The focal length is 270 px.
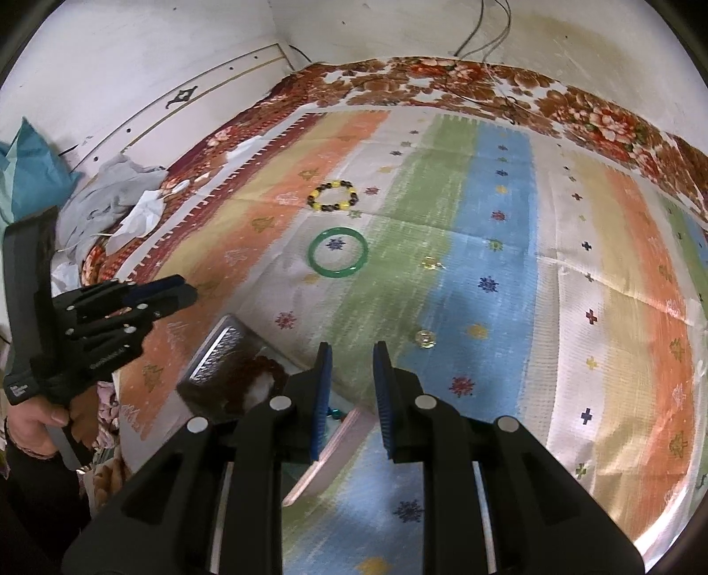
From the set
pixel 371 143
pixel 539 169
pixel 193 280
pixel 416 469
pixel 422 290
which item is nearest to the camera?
pixel 416 469

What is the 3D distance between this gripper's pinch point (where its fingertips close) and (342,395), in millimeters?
114

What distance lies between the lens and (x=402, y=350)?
0.817 feet

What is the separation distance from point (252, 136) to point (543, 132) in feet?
2.561

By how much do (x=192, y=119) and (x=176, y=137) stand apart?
96 mm

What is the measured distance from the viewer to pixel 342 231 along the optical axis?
1.165ft

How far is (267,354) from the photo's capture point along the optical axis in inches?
10.27

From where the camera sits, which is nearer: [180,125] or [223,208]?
[223,208]

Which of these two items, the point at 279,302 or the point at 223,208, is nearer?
the point at 279,302

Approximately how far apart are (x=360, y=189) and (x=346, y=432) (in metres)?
0.350

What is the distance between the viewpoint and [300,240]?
0.359 metres

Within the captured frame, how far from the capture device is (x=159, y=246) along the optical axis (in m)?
0.415

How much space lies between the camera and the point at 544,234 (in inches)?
11.59

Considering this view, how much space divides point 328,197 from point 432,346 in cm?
27.7

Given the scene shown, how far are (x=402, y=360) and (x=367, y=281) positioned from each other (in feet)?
0.328

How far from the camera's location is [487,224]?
1.053 ft

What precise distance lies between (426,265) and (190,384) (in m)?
0.274

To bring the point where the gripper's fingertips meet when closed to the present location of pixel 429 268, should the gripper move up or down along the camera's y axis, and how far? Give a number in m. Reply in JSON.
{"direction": "up", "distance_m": 0.057}

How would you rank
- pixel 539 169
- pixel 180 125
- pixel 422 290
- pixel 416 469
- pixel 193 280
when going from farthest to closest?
pixel 180 125, pixel 539 169, pixel 193 280, pixel 422 290, pixel 416 469

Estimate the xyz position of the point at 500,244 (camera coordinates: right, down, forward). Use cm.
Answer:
(18.1, -5.1, 29.8)

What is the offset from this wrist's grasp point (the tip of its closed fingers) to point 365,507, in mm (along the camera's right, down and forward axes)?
(8, 139, 34)

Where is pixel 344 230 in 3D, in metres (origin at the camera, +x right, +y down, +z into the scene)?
(-0.012, -0.073, 0.355)

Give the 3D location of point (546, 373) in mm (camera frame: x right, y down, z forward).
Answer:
(180, 82, 198)

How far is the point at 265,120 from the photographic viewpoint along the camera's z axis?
0.708 meters

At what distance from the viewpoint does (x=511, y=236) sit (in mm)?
302

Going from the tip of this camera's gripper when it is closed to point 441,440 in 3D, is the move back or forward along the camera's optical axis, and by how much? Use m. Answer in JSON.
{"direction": "back", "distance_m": 0.067}

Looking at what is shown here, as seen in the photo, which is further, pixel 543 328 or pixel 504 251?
pixel 504 251
